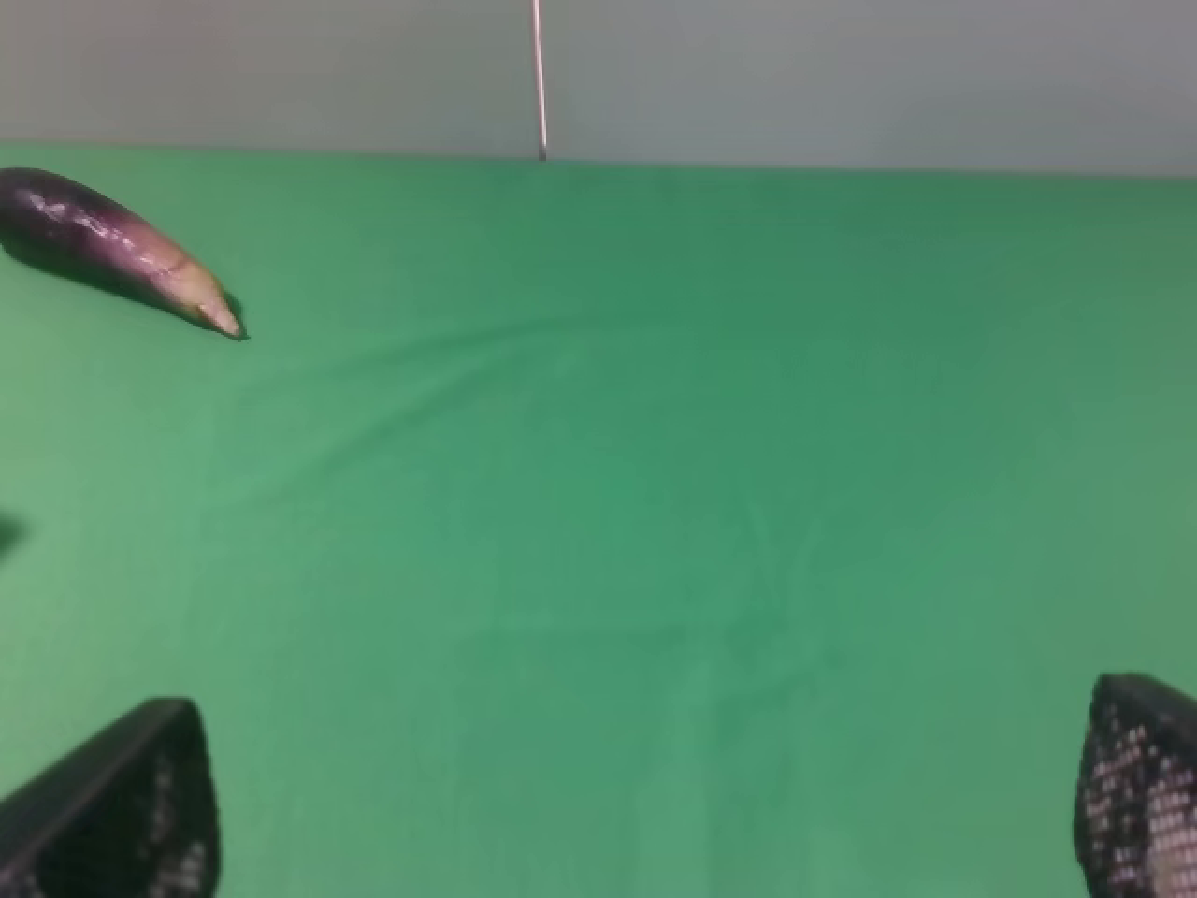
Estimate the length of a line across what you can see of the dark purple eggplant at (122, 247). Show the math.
Physical span ≈ 3.7 cm
Endpoints: (110, 282), (135, 213)
Apparent span = sqrt((135 - 110)^2 + (282 - 213)^2) = 73 px
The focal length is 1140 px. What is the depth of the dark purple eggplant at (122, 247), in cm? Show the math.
Depth = focal length * physical span / apparent span = 1140 * 3.7 / 73 = 57.8 cm
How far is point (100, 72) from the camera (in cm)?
64.5
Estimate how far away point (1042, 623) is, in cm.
44.7
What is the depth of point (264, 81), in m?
0.646
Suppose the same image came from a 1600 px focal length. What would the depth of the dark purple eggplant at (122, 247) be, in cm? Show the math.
Depth = focal length * physical span / apparent span = 1600 * 3.7 / 73 = 81.1 cm
